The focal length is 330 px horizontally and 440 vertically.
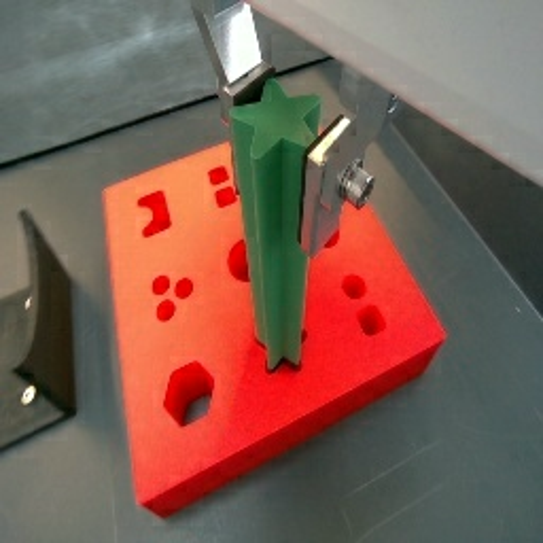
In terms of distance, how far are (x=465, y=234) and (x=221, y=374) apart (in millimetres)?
279

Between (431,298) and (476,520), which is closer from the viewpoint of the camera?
(476,520)

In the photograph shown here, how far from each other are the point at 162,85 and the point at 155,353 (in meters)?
0.316

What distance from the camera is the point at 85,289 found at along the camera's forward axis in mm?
331

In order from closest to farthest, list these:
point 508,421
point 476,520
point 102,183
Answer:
point 476,520 < point 508,421 < point 102,183

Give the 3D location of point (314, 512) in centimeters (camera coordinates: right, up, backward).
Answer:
(3.6, -13.1, -23.9)

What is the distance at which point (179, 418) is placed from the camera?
0.259 metres

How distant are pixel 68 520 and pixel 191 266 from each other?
0.168m

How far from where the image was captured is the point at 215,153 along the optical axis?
0.346 metres

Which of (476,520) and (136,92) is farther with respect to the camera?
(136,92)

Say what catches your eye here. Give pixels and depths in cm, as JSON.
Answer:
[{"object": "red block", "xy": [340, 361], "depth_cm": 23.7}]

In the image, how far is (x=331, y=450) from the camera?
10.10 inches

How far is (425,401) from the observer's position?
0.270 m

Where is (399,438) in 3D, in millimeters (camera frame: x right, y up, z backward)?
(106, -99, -259)

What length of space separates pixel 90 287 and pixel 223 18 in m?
0.281

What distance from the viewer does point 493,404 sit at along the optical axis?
0.880ft

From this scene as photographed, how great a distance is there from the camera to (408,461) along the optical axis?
0.251m

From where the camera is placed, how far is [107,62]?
0.434 metres
